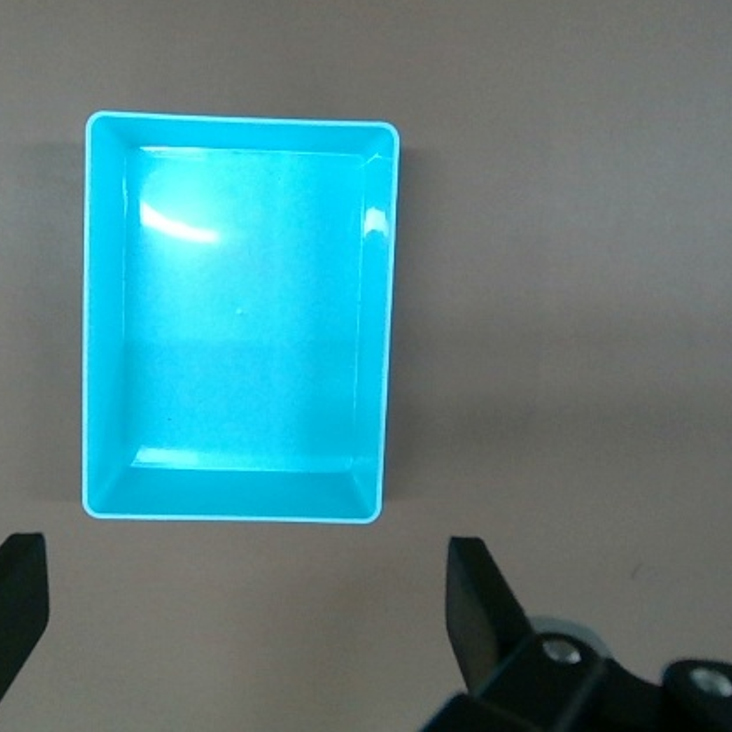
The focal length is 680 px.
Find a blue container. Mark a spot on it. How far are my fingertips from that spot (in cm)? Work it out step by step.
Where the fingertips would meet: pixel (246, 575), depth ≈ 16.4 cm
Blue container: pixel (240, 314), depth ≈ 63.5 cm
Forward = object depth - fingertip depth = 63.5 - 16.4 = 47.1 cm
Right of the fingertips ≈ -3.5 cm
Down from the fingertips ≈ -6.7 cm
Distance = √(forward² + right² + down²) = √(47.1² + (-3.5)² + (-6.7)²) = 47.7 cm
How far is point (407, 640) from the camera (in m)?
0.670
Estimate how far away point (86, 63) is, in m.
0.609
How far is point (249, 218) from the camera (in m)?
0.628
